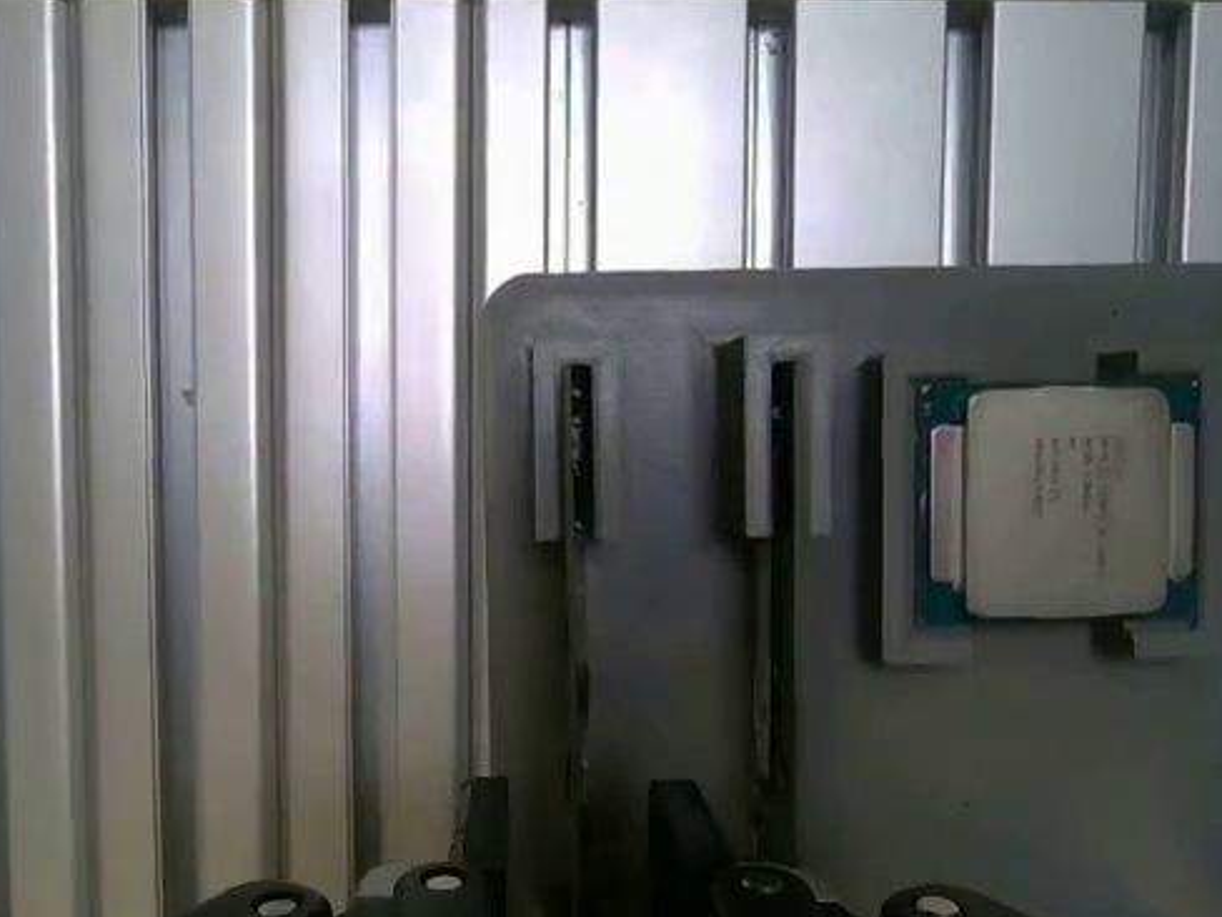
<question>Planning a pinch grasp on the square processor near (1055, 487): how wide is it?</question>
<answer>5.1 cm</answer>
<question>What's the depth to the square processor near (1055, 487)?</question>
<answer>17.8 cm.</answer>
